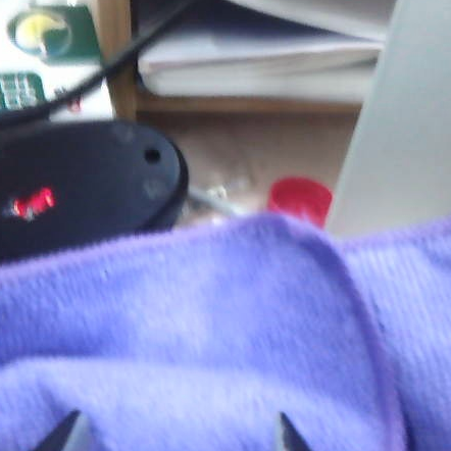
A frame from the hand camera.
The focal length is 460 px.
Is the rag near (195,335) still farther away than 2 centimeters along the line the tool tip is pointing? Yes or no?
Yes.
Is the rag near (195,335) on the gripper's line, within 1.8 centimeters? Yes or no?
Yes.
